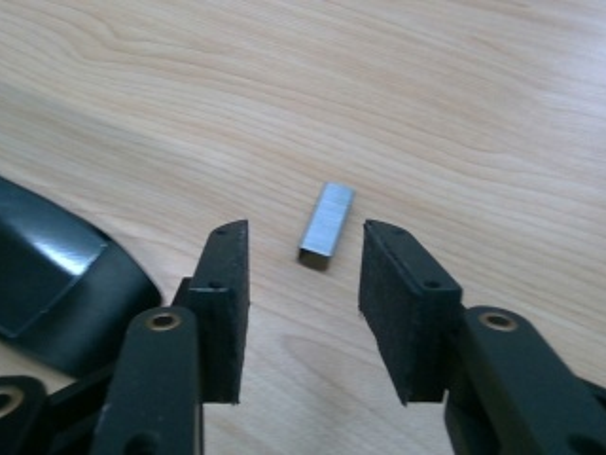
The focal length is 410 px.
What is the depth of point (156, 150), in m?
0.193
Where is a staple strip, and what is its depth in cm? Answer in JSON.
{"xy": [324, 224], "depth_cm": 16.0}
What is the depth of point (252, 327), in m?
0.145
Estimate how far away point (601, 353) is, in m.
0.141
